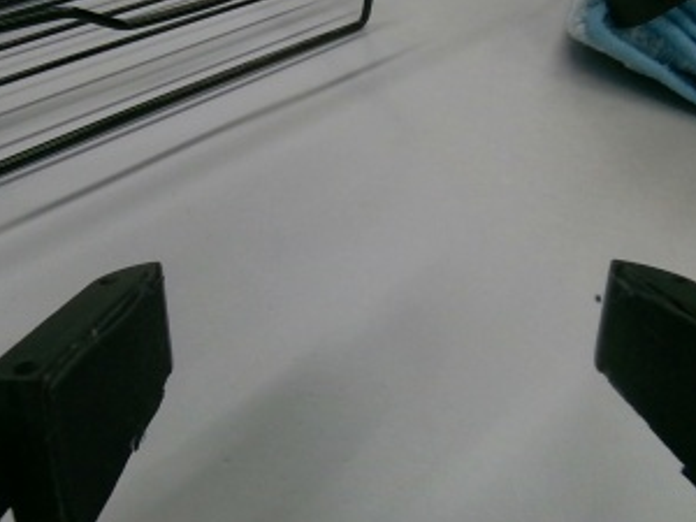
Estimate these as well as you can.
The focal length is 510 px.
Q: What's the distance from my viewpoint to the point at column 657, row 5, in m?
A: 0.21 m.
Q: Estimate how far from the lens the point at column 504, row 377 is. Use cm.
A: 15 cm.
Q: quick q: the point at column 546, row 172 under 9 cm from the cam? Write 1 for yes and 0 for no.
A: 0
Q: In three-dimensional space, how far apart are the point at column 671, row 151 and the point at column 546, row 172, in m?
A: 0.06 m.
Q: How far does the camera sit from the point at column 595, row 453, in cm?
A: 14 cm.
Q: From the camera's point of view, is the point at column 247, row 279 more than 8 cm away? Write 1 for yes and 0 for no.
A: 1
